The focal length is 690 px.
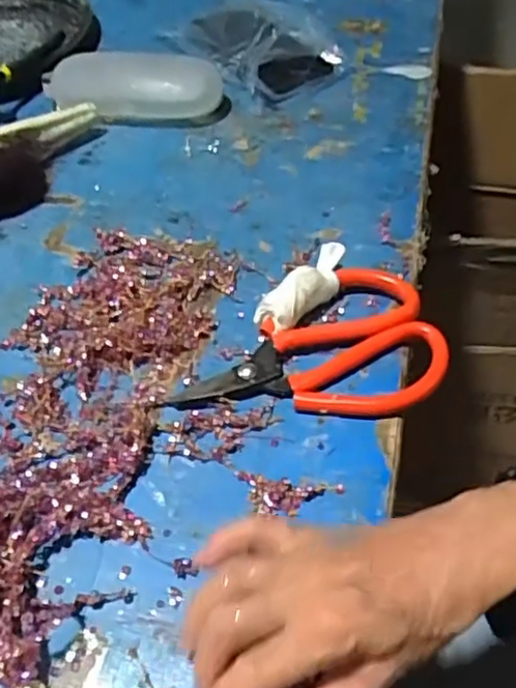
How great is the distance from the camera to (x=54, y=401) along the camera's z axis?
0.44 metres

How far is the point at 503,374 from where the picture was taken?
34.72 inches

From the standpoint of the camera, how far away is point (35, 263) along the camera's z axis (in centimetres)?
53.0

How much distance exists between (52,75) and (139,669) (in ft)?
1.82

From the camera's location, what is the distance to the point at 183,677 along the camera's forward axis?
331mm

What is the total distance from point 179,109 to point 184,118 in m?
0.01

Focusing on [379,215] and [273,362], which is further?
[379,215]

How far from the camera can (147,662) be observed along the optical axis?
1.106 ft

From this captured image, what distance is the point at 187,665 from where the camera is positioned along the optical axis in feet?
1.10

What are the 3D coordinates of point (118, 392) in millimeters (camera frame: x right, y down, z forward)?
(-91, 32, 446)

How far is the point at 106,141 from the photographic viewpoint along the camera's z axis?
2.091 ft

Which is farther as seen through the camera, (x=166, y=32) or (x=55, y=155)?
(x=166, y=32)

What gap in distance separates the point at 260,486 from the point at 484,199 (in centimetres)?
80.0

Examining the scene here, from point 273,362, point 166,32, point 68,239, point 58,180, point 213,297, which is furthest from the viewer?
point 166,32

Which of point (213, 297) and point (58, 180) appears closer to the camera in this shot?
point (213, 297)

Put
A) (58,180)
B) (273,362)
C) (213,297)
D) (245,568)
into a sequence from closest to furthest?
1. (245,568)
2. (273,362)
3. (213,297)
4. (58,180)

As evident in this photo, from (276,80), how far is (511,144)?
479 mm

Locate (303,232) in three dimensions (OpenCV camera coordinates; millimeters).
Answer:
(34, -84, 530)

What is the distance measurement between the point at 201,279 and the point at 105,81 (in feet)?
0.90

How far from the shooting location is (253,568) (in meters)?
0.31

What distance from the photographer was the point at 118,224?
0.55 m

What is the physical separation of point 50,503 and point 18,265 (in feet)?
0.74

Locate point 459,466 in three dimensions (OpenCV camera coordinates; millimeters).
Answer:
(296, 182, 1007)
